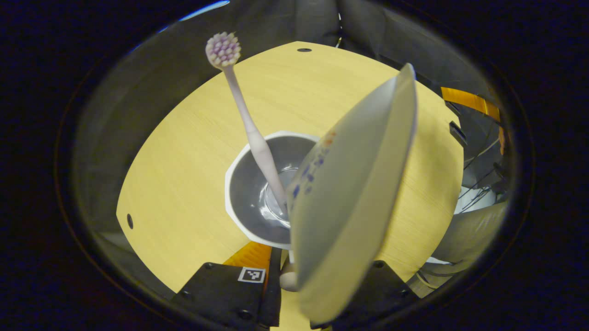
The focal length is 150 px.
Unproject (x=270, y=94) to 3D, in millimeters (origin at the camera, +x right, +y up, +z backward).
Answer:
(-49, 175, -265)

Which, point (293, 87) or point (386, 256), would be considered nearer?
point (386, 256)

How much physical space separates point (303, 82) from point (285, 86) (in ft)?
0.14

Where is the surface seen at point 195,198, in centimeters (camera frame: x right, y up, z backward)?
(-16.9, -5.6, -20.7)

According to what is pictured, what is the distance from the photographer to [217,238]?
183mm

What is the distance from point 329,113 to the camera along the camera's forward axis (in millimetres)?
238

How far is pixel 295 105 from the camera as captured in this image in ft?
0.82

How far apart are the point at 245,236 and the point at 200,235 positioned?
0.09 meters

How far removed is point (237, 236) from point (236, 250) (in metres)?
0.03

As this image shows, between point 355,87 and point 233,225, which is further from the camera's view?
point 355,87

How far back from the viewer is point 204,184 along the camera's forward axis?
0.700ft

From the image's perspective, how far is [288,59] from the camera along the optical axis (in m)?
0.31

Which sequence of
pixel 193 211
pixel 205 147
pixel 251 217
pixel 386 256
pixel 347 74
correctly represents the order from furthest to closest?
pixel 347 74
pixel 205 147
pixel 193 211
pixel 386 256
pixel 251 217

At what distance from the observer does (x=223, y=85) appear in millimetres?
296

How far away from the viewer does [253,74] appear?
11.71 inches

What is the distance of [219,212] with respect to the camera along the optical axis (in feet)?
0.65

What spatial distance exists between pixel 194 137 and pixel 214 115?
0.220 feet
